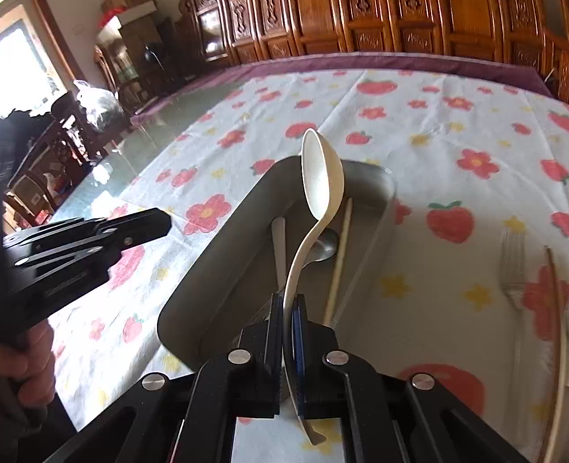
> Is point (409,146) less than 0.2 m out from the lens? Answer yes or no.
no
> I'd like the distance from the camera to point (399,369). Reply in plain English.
Point (399,369) has a depth from the camera of 162 mm.
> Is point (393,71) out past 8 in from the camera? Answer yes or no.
yes
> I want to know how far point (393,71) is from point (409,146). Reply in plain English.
The distance of point (393,71) from point (409,146) is about 307 mm.
